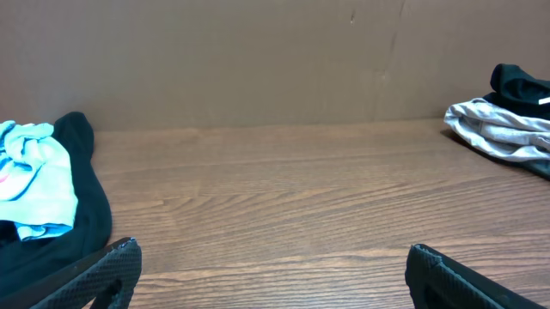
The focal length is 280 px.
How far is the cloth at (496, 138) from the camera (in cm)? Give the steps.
True span: about 8.5 cm
Endpoints: (491, 156), (506, 110)
Span in the image = sqrt((506 - 491)^2 + (156 - 110)^2) = 48 px
Distance from the camera = focal length * true span / span in the image = 280 * 8.5 / 48 = 49.6 cm
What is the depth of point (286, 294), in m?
0.268
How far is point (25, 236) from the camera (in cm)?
27.7
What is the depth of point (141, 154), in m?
0.498
